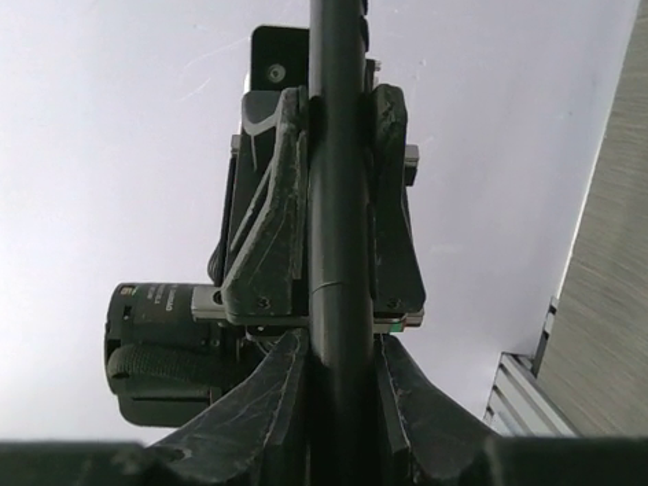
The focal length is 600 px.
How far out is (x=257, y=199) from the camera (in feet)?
0.60

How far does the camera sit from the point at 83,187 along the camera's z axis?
607 mm

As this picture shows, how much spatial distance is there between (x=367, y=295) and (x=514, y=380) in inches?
22.93

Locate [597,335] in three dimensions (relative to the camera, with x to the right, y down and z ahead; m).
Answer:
(0.244, 0.082, 0.509)

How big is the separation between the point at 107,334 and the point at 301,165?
0.17 metres

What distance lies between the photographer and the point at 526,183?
643 millimetres

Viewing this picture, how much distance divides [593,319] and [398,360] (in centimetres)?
46.5

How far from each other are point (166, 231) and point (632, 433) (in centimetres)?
47.0

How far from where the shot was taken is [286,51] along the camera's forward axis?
0.901 feet

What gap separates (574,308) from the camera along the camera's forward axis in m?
0.55

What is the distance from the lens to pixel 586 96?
0.62 meters

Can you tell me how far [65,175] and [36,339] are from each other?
0.18 metres

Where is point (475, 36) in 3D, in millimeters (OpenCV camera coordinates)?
(153, -206, 599)

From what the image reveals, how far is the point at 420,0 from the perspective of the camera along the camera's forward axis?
0.59m

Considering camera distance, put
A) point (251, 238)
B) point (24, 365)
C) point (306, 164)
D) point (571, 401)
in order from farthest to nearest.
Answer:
point (24, 365) > point (571, 401) > point (251, 238) > point (306, 164)

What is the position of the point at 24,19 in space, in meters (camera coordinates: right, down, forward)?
(-0.272, -0.202, 0.564)

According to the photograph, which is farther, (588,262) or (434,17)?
(434,17)

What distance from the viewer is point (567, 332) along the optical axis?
55.7 cm

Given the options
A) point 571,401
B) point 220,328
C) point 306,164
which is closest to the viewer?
point 306,164

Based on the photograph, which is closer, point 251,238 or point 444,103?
point 251,238

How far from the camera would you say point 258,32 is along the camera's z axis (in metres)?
0.27

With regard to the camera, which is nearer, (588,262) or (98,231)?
(588,262)
